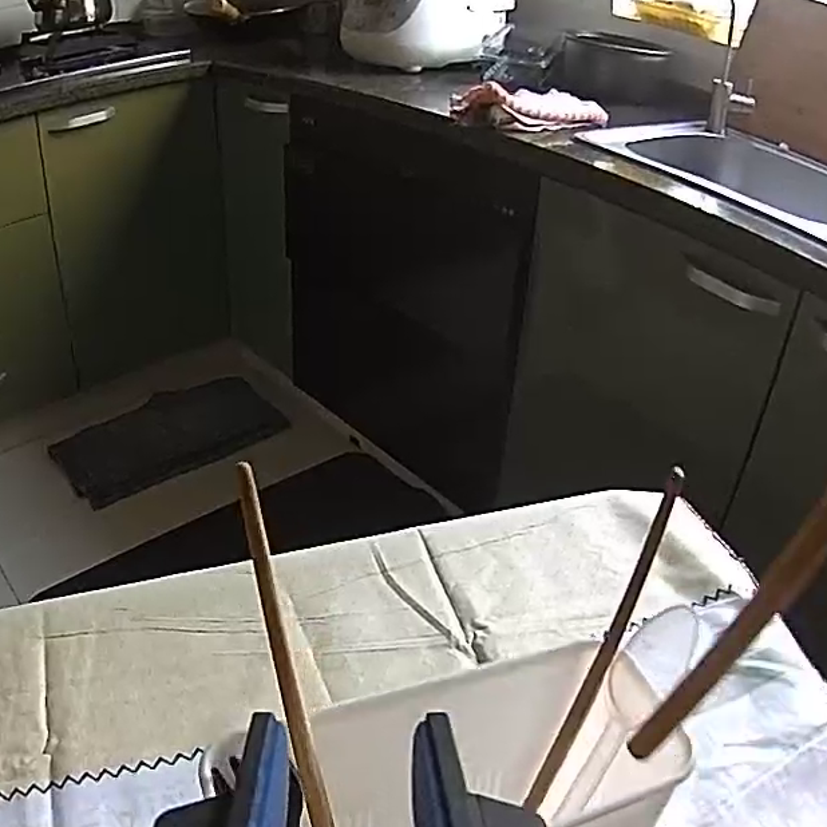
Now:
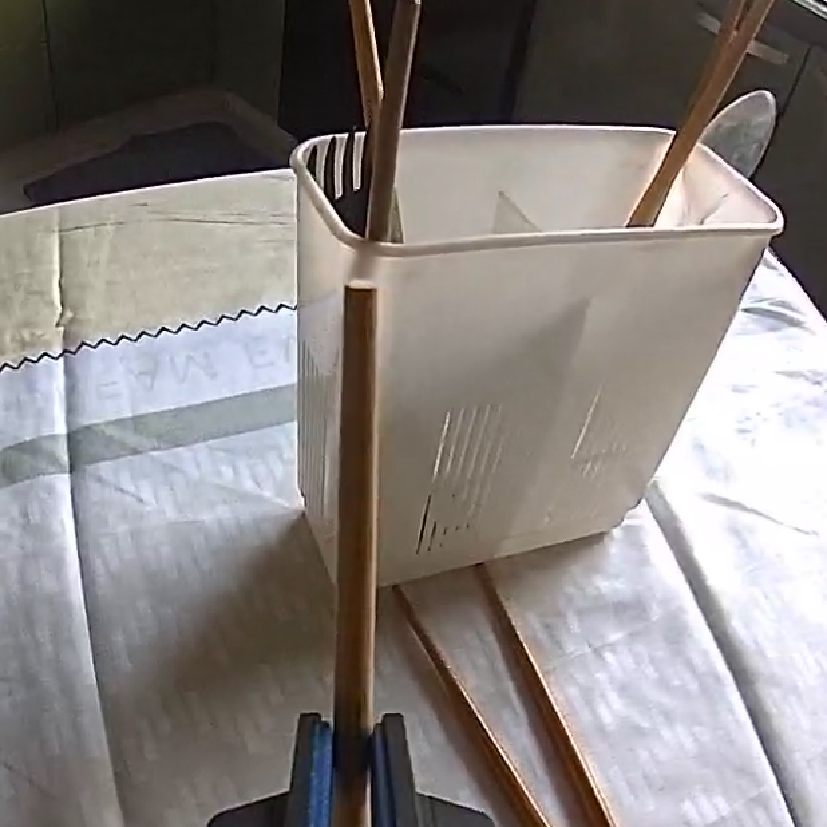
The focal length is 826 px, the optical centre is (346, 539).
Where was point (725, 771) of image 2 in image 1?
out of view
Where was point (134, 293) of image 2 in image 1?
[114, 720]
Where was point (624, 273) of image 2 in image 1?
out of view
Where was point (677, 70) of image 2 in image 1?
[672, 327]
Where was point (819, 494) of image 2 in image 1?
out of view
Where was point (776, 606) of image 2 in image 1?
out of view
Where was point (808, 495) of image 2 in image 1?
out of view
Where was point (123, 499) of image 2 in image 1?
out of view
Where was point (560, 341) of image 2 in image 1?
out of view
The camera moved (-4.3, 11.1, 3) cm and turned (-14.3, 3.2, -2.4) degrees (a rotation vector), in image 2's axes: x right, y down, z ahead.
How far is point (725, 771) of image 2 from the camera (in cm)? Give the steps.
In image 1: out of view, so can't triangulate
Depth by eye ≈ 28.7 cm
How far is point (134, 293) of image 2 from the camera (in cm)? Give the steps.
In image 1: (114, 720)
Lens distortion: too large to triangulate
Depth by eye ≈ 40.1 cm
